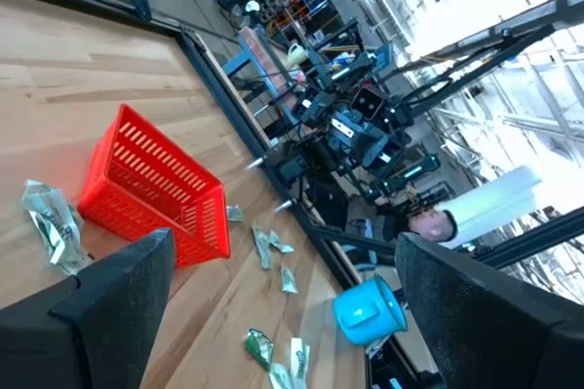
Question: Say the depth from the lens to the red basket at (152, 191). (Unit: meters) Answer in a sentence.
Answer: The distance between the lens and the red basket at (152, 191) is 0.416 meters.

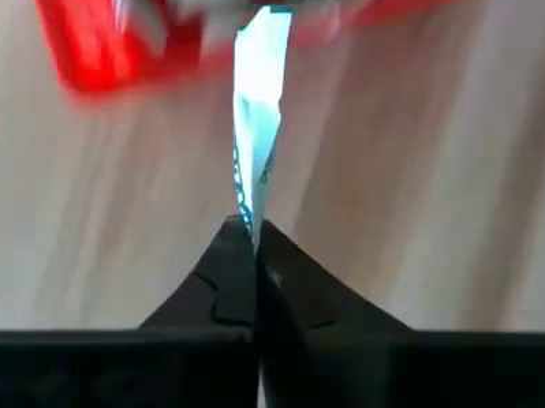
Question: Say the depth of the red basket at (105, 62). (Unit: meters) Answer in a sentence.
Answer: The distance between the lens and the red basket at (105, 62) is 0.141 meters.

